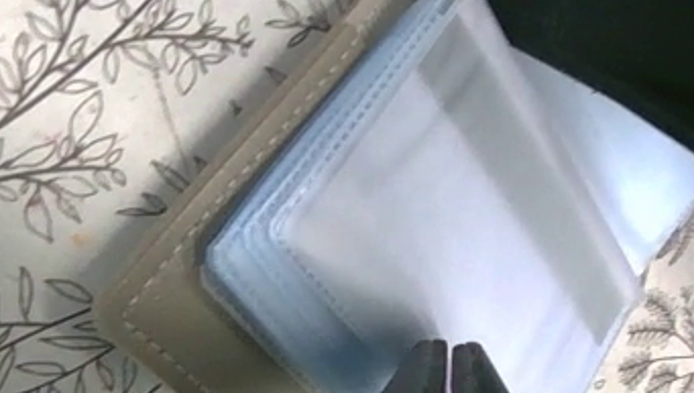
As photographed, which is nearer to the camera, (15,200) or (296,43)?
(15,200)

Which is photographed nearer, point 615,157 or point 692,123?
point 692,123

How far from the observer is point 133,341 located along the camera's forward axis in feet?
0.423

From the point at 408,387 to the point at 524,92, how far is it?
0.066m

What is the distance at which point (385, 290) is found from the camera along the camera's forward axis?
150 millimetres

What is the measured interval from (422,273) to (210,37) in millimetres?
54

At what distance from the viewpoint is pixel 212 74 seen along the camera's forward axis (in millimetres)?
131

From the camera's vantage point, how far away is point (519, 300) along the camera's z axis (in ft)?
0.556

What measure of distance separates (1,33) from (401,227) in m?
0.068

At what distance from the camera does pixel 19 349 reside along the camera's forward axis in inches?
4.70

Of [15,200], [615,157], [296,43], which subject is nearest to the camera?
[15,200]

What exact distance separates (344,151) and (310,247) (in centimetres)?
1.6

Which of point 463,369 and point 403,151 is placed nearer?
point 463,369

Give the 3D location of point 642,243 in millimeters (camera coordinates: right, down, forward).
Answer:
(68, 11, 195)

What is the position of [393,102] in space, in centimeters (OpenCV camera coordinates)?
(0.8, -1.5, 14.6)

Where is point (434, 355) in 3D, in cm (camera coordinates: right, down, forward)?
(1.4, 2.5, 13.5)

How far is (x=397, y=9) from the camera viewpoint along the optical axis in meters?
0.151

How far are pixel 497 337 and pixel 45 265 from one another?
0.085 meters

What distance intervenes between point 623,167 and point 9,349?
0.412ft

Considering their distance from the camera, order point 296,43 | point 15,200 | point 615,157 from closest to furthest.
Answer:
1. point 15,200
2. point 296,43
3. point 615,157

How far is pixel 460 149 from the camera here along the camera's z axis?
0.155 m

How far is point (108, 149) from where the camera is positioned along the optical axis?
0.404ft

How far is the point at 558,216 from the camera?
17.1 centimetres
